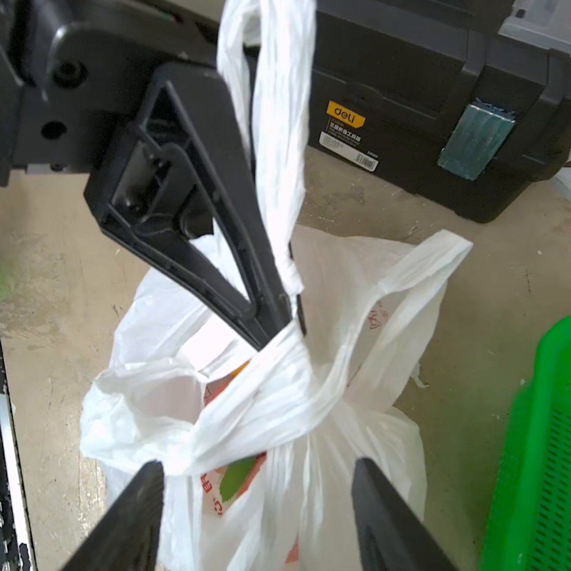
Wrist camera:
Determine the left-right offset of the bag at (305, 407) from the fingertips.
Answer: right: 0.5 in
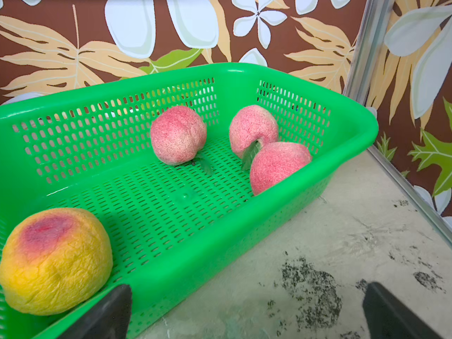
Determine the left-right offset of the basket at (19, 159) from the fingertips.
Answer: left: 9.7 in
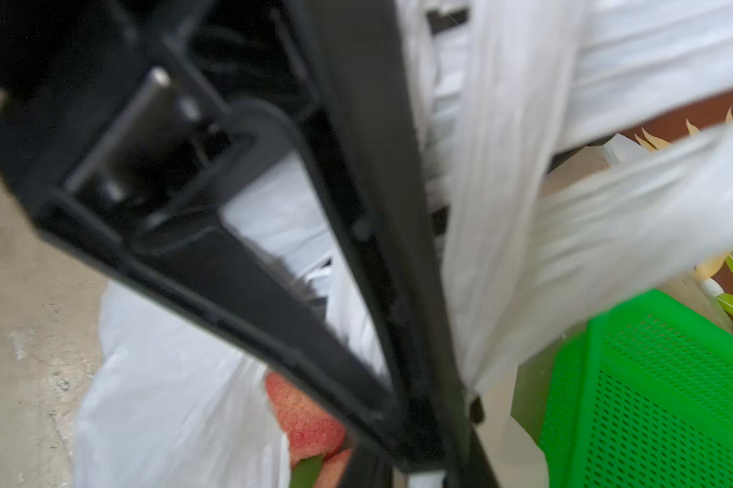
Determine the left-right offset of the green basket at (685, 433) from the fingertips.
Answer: right: 11.1 in
